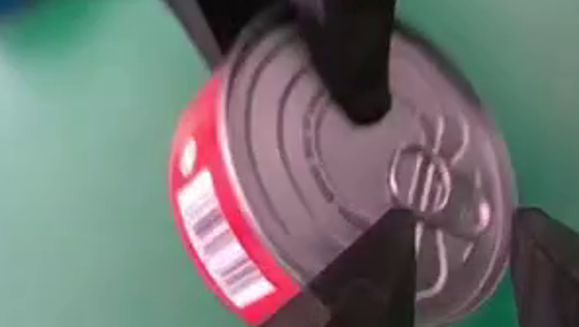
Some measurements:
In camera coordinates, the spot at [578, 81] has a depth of twenty-one centimetres.
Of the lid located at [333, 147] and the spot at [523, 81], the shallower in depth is the lid located at [333, 147].
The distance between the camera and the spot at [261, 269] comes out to thirteen centimetres.
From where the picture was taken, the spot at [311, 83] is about fifteen centimetres away.
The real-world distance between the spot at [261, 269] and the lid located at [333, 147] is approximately three centimetres.
